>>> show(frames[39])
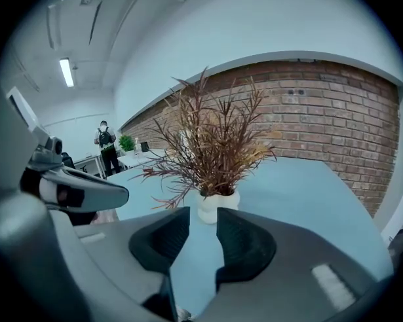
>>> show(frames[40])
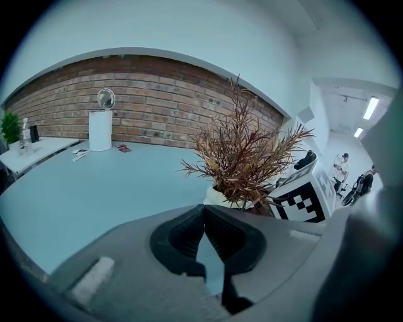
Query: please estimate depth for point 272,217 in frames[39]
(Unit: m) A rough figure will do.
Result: 0.18 metres
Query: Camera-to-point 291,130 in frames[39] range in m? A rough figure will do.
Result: 0.48 metres
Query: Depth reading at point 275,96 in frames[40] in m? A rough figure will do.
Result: 0.73 metres
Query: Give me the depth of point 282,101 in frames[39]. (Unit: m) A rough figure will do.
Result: 0.47 metres
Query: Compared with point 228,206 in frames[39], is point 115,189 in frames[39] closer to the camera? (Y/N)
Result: Y
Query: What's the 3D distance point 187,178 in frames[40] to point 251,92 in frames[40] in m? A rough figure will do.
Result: 0.98 metres
